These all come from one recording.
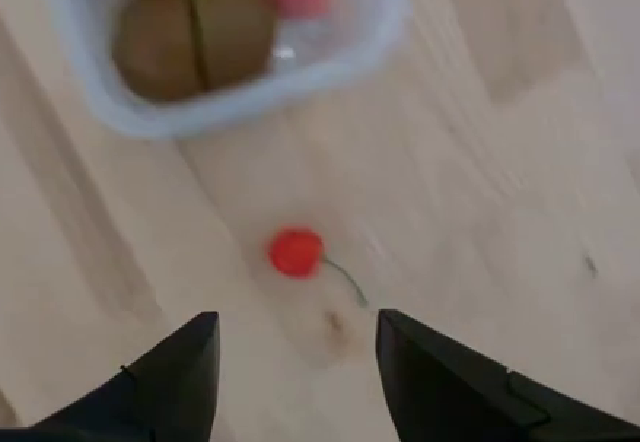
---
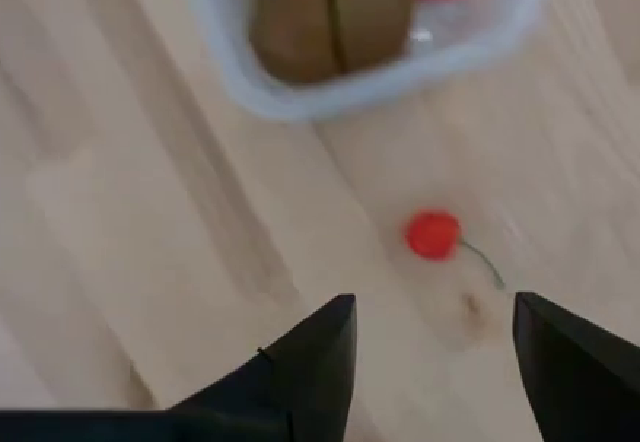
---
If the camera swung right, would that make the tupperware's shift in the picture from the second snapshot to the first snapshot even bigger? Yes.
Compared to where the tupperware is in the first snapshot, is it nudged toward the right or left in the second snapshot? Right.
